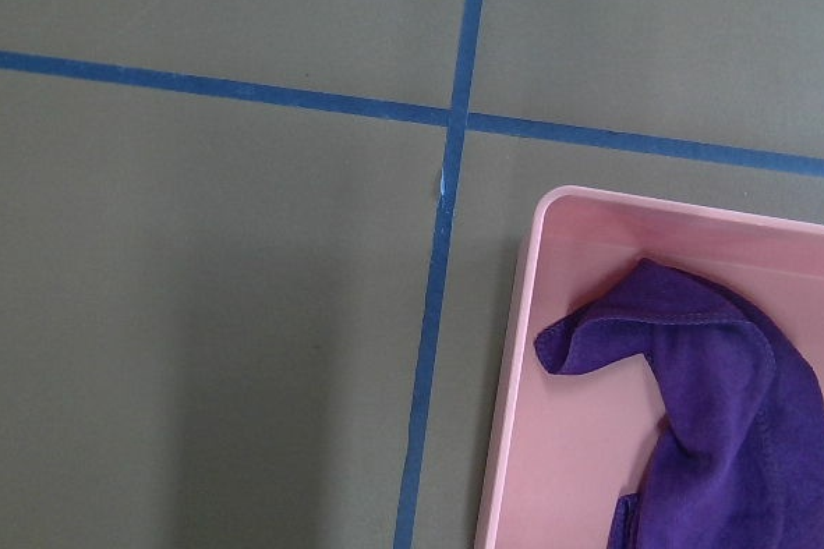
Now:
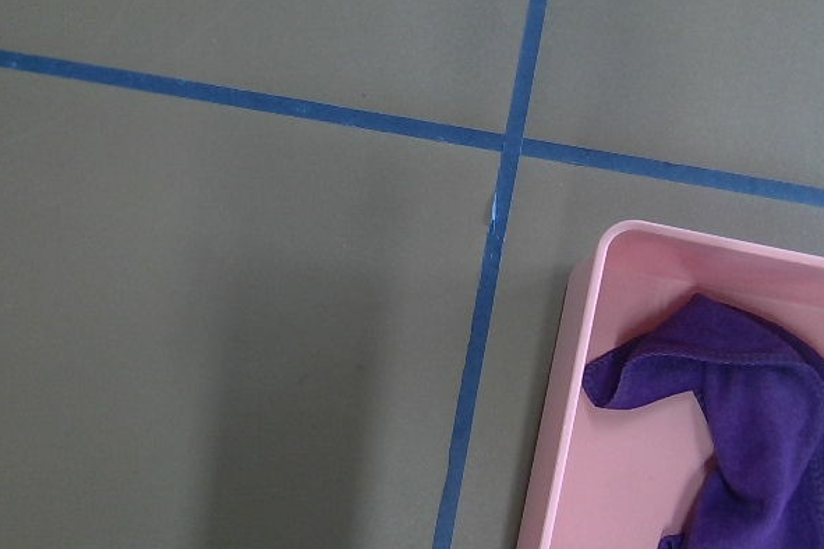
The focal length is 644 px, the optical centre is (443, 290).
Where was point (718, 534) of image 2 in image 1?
[671, 490]
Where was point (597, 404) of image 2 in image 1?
[550, 371]
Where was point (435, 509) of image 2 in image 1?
[398, 482]
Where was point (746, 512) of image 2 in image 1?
[697, 467]
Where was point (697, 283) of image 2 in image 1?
[642, 248]
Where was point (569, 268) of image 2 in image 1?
[519, 239]
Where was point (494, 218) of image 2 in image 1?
[443, 192]
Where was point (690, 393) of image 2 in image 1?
[641, 356]
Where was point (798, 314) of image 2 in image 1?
[742, 274]
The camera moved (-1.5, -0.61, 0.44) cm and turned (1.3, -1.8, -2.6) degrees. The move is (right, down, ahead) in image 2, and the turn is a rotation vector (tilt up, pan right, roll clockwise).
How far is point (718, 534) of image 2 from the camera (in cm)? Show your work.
Same point in image 1: (671, 490)
Lens distortion: small
Corrected for the turn = (671, 490) rotated by (-1.3, 1.8, 2.6) degrees = (686, 519)
Parallax in x = 686 - 718 = -32 px
Pixels from centre = 686 - 443 = 243 px
Depth = (focal length · move right - pixels from centre · move ahead) / parallax = (644 · (-1.5) - 243 · 0.44) / (-32) = (-966 - 106.92) / (-32) = -1072.92 / (-32) = 33.5 cm
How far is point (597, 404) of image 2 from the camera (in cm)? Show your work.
Same point in image 1: (550, 371)
Lens distortion: small
Corrected for the turn = (550, 371) rotated by (-1.3, 1.8, 2.6) degrees = (567, 392)
Parallax in x = 567 - 597 = -30 px
Pixels from centre = 567 - 443 = 124 px
Depth = (focal length · move right - pixels from centre · move ahead) / parallax = (644 · (-1.5) - 124 · 0.44) / (-30) = (-966 - 54.56) / (-30) = -1020.56 / (-30) = 34.0 cm
